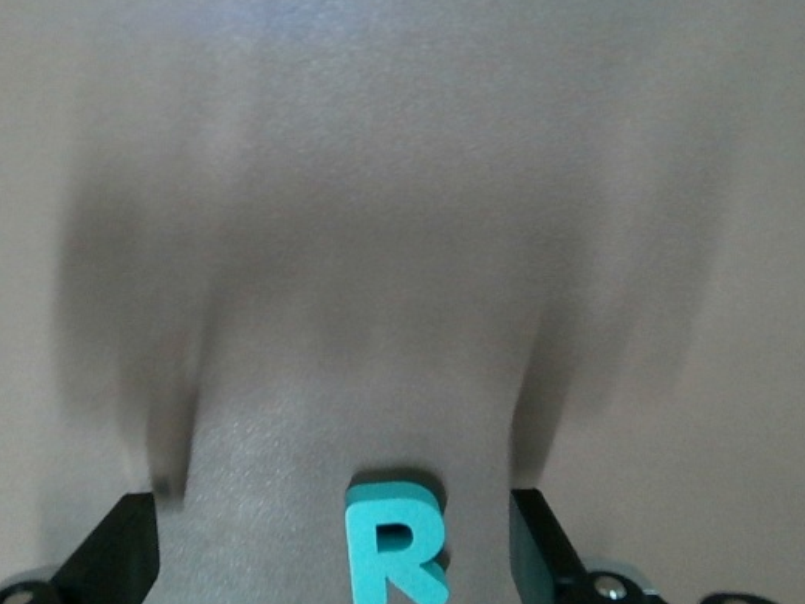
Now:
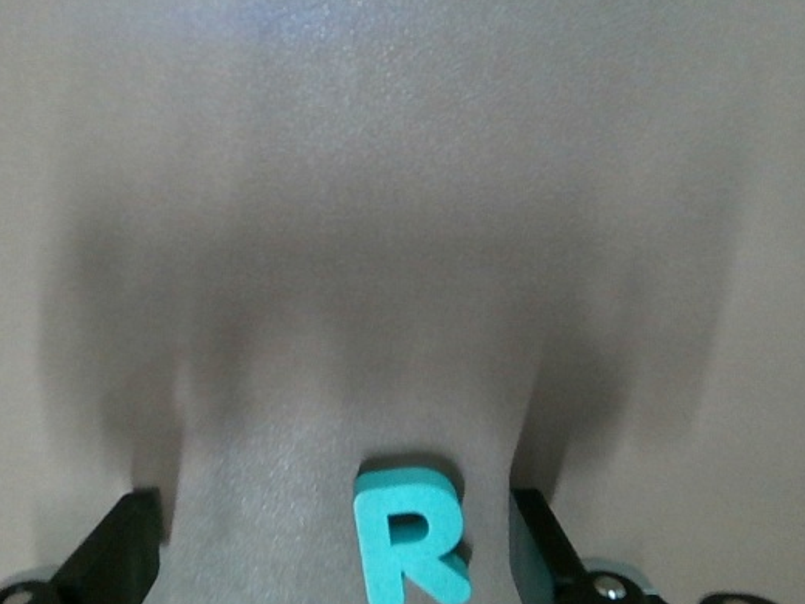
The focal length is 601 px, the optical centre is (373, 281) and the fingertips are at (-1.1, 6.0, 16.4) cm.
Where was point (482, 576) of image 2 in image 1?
[458, 581]
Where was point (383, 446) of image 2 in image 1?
[374, 460]
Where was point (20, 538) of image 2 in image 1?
[24, 535]
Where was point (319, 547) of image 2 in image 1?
[309, 551]
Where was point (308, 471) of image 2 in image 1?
[303, 481]
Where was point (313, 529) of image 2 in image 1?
[305, 534]
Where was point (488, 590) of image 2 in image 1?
[463, 594]
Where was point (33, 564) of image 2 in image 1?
[35, 563]
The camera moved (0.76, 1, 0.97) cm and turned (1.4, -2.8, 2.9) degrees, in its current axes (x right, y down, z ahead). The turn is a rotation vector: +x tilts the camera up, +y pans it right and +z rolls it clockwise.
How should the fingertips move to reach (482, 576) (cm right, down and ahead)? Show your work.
Same point in image 1: (458, 581)
Lens distortion: small
Without the rotation = (458, 581) rotated by (-1.4, 2.8, -2.9) degrees = (505, 597)
Parallax in x = 505 − 482 = 23 px
Pixels from centre = 505 − 373 = 132 px
Depth = (focal length × move right − pixels from centre × move ahead) ÷ parallax = (601 × 0.76 − 132 × 0.97) ÷ 23 = (456.76 − 128.04) ÷ 23 = 328.72 ÷ 23 = 14.3 cm
Right of the camera = (x − centre x) × depth ÷ focal length = (482 − 373) × 14.3 ÷ 601 = 2.6 cm
Down from the camera = (y − centre y) × depth ÷ focal length = (576 − 281) × 14.3 ÷ 601 = 7.0 cm
From the fingertips = (right, down, depth) − fingertips = (2.6, 7.0, 14.3) − (-1.1, 6.0, 16.4) = (3.7, 1.0, -2.1) cm
Between the fingers? maybe
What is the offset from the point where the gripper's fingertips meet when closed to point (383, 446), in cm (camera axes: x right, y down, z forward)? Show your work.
Same point in image 1: (374, 460)
Lens distortion: small
Without the rotation = (374, 460) rotated by (-1.4, 2.8, -2.9) degrees = (413, 475)
Parallax in x = 413 − 383 = 30 px
Pixels from centre = 413 − 373 = 40 px
Depth = (focal length × move right − pixels from centre × move ahead) ÷ parallax = (601 × 0.76 − 40 × 0.97) ÷ 30 = (456.76 − 38.8) ÷ 30 = 417.96 ÷ 30 = 13.9 cm
Right of the camera = (x − centre x) × depth ÷ focal length = (383 − 373) × 13.9 ÷ 601 = 0.2 cm
Down from the camera = (y − centre y) × depth ÷ focal length = (446 − 281) × 13.9 ÷ 601 = 3.8 cm
From the fingertips = (right, down, depth) − fingertips = (0.2, 3.8, 13.9) − (-1.1, 6.0, 16.4) = (1.3, -2.2, -2.5) cm
Between the fingers? no
